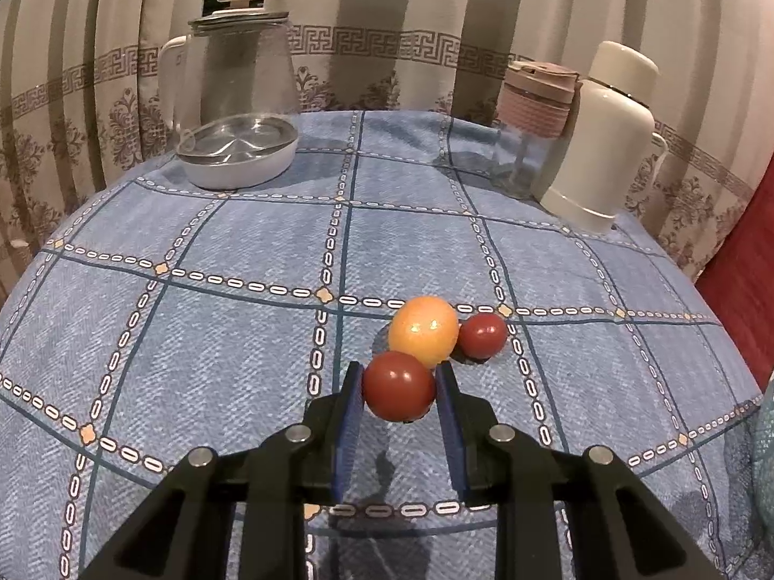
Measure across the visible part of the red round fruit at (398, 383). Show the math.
Real size ~ 2.6 cm
Edges: (398, 351), (398, 421)
Size in pixels = 421 - 351 = 70 px
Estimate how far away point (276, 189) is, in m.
0.310
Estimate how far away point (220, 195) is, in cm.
28.9
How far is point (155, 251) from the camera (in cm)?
20.4
